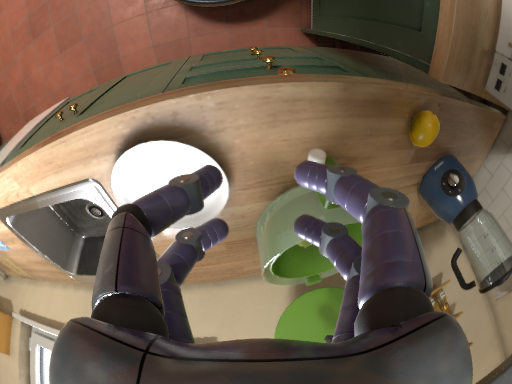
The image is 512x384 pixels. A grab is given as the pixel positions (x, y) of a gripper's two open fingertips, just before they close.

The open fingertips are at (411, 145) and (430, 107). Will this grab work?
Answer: Yes

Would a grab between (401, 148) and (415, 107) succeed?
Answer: No

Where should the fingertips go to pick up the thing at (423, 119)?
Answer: [[413, 146], [429, 106]]

